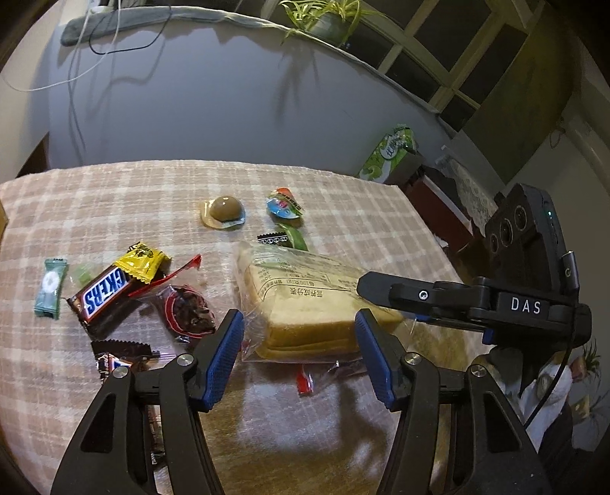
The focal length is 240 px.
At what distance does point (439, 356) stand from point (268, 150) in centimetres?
70.8

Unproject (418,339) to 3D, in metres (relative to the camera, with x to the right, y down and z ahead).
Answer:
(0.124, 0.091, 0.213)

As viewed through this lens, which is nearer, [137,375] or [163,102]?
[137,375]

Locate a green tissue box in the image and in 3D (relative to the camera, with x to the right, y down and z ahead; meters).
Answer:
[389, 156], at (0.329, -0.358, 0.774)

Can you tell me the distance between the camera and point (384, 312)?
0.138m

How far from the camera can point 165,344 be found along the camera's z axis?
125mm

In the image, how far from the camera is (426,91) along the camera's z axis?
1411 millimetres

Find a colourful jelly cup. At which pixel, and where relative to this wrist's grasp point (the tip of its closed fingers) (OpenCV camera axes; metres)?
(284,206), offset (-0.015, -0.080, 0.094)

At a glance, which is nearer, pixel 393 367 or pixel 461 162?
pixel 393 367

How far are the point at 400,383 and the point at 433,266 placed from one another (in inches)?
11.99

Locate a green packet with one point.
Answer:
(294, 238)

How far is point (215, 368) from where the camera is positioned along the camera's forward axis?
0.072 m

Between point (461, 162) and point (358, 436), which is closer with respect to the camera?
point (358, 436)

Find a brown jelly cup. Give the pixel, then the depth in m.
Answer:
(225, 211), 0.198 m

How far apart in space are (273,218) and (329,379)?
0.157 m

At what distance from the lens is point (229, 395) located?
0.123 m

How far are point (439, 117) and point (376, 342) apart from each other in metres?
1.088

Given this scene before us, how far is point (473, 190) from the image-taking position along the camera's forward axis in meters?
0.926

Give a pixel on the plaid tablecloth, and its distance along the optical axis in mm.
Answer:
(114,198), 163 mm

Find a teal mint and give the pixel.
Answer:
(50, 288)

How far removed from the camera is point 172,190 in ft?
0.653

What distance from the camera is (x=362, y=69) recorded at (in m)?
0.532

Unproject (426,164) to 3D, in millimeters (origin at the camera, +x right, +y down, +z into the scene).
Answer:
(633, -446, 995)
